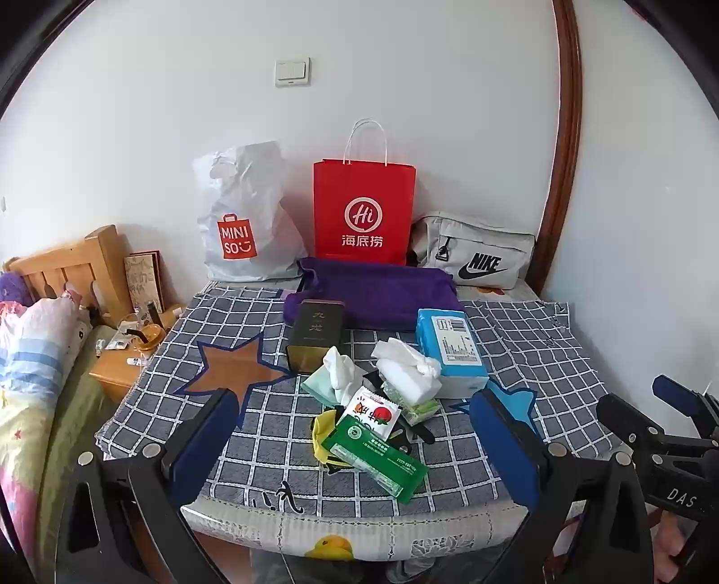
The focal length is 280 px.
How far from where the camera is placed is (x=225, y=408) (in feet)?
0.299

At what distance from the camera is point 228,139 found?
0.577m

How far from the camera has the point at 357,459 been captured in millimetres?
291

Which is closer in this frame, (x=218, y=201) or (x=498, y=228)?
(x=218, y=201)

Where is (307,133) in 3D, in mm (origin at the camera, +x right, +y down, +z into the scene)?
(-123, -457, 591)

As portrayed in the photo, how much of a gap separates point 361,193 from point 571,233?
0.661m

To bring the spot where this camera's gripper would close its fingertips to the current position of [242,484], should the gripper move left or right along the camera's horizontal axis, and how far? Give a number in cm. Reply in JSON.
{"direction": "left", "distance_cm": 13.4}

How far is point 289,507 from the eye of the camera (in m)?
0.248

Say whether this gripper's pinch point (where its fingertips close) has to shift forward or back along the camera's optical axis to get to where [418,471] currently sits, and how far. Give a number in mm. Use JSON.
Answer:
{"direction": "forward", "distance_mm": 157}

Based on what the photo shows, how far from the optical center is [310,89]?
0.520 metres

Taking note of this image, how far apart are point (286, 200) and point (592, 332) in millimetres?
937

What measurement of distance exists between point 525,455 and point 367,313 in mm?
446

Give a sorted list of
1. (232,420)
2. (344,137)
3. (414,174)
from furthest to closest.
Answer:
(344,137) > (414,174) > (232,420)

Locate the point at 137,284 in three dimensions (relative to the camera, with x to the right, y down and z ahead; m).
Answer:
(-0.761, -0.099, 0.743)

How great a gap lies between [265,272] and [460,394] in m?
0.483

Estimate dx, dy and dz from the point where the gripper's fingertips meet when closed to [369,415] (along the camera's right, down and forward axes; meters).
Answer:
(0.018, 0.092, 0.192)

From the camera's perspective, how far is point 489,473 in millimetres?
287

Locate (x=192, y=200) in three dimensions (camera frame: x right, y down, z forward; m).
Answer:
(-0.482, -0.331, 0.665)

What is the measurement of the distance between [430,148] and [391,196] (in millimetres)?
216

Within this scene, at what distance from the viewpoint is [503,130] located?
577 millimetres

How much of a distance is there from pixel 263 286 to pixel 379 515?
52.8cm

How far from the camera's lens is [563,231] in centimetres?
67.4

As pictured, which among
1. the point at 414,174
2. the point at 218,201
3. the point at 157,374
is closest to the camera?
the point at 157,374

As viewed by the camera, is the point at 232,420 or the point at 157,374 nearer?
the point at 232,420

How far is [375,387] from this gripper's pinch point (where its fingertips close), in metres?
0.261

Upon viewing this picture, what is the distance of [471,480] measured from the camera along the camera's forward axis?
28.3 cm
